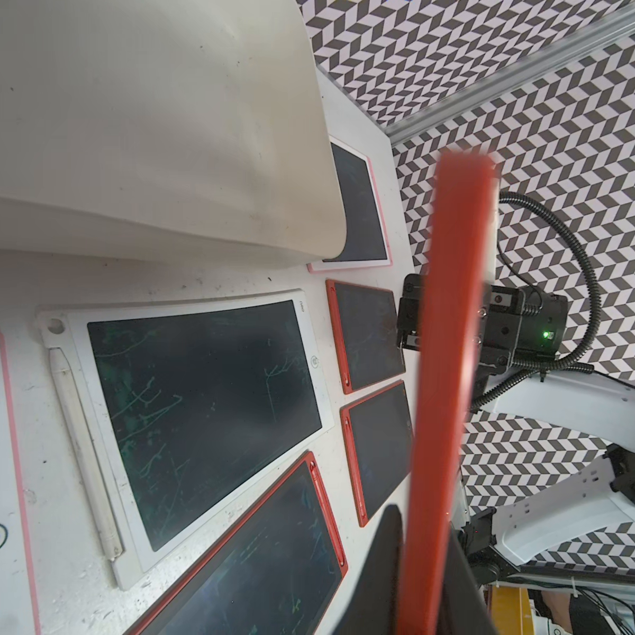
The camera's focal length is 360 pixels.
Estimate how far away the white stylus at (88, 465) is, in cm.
20.1
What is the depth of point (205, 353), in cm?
30.2
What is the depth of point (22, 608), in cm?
17.4
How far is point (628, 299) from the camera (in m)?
0.70
